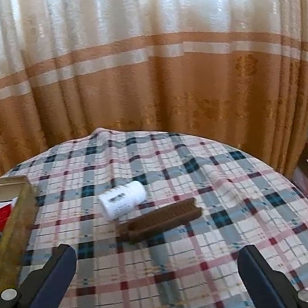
the bottle at (122, 201) major axis length:
6.0 centimeters.
the bottle at (122, 201) width across:
3.4 centimeters.
3D dist the bottle at (122, 201) to the tray at (10, 237):
14.1 centimeters.
